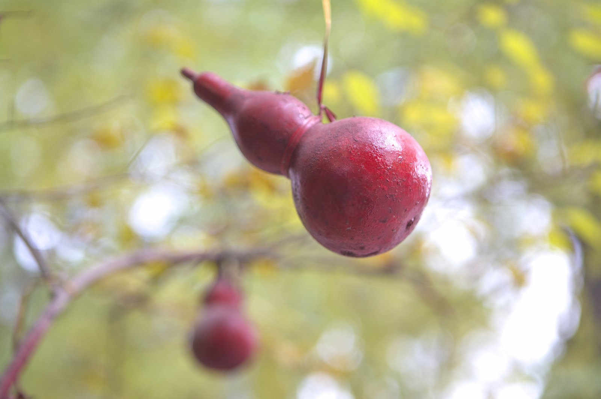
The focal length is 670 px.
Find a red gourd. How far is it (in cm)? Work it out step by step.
Position in the image: (329, 165)
Opposite edges: (181, 72), (416, 221)
Size in pixels = sqrt((416 - 181)^2 + (221 - 72)^2) = 278 px
True size ≈ 14.5 cm
Depth = focal length * true size / size in pixels = 670 * 14.5 / 278 = 34.9 cm
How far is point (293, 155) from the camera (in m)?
0.36
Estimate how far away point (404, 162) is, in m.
0.35
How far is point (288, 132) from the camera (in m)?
0.36
